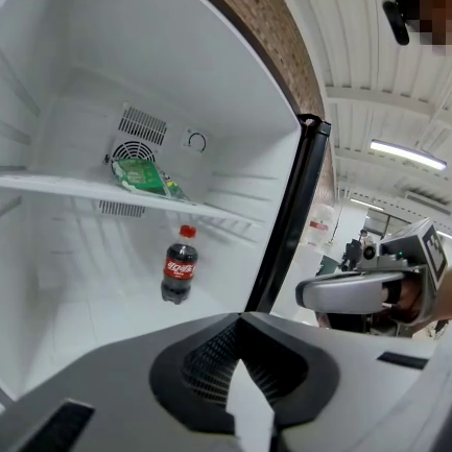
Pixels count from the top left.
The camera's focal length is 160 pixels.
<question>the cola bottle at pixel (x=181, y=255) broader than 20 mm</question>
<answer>Yes.</answer>
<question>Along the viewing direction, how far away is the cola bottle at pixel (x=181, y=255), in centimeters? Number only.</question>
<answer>26.8</answer>
